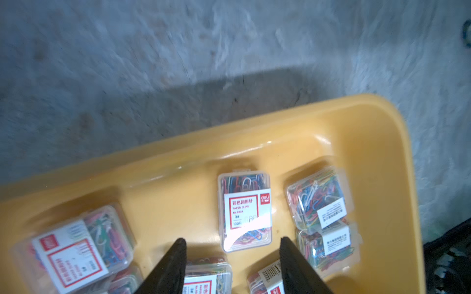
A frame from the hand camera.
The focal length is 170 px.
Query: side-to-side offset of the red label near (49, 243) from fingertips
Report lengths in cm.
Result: 13.5 centimetres to the left.
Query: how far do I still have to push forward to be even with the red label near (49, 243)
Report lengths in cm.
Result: Around 1.7 centimetres.
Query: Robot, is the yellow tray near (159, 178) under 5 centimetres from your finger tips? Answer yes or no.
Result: No.
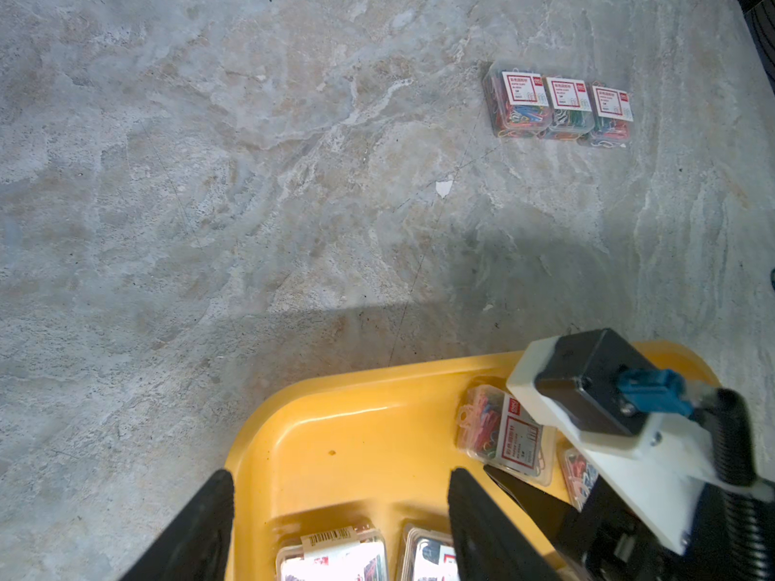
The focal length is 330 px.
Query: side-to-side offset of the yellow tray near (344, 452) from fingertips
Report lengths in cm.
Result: 0.3 centimetres to the right.
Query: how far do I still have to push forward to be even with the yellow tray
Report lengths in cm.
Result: Around 9.7 centimetres.
